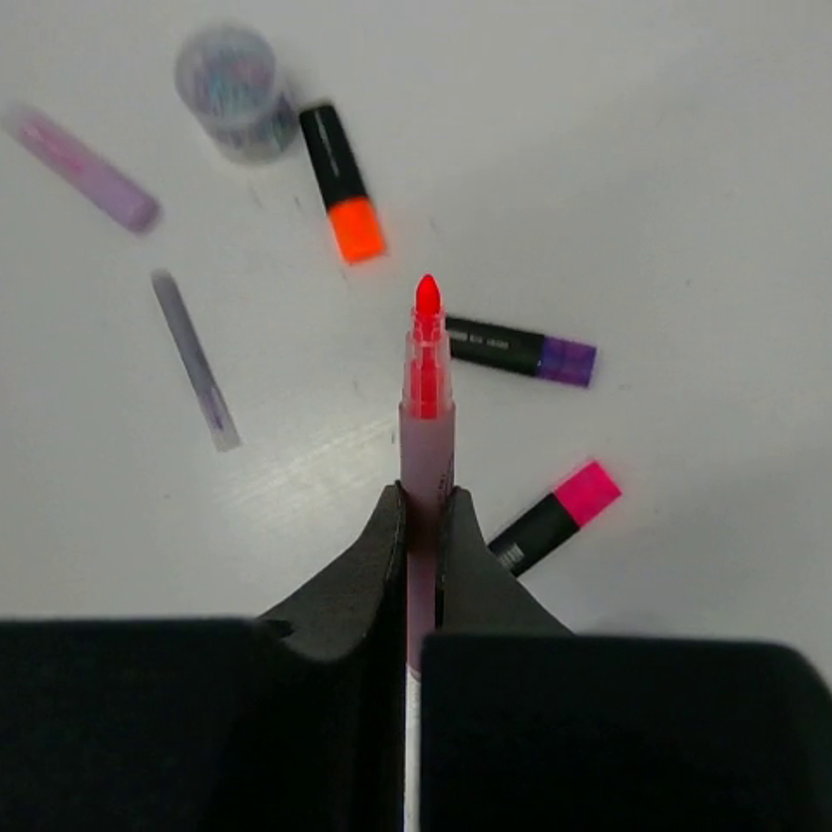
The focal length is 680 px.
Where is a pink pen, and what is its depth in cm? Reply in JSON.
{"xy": [51, 143], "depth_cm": 42.2}
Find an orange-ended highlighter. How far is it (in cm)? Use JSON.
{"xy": [344, 191], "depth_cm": 41.4}
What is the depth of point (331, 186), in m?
0.415
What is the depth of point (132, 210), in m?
0.415
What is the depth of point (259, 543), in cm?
40.6
